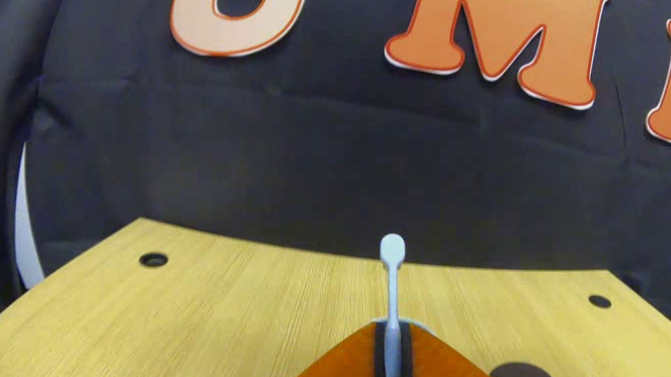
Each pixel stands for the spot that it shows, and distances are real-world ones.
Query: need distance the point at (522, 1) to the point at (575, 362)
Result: 0.65 m
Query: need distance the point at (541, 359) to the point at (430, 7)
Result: 0.63 m
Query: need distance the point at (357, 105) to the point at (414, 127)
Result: 0.10 m
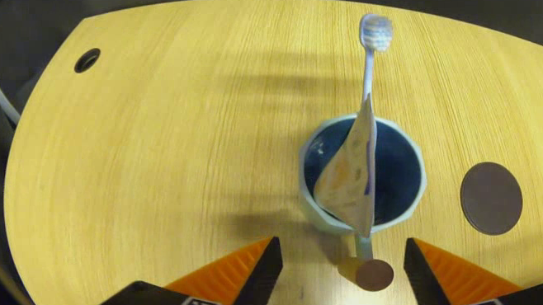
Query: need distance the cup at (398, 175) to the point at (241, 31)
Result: 0.36 m
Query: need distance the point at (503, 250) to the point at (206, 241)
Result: 0.38 m
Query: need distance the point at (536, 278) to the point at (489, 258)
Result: 0.12 m
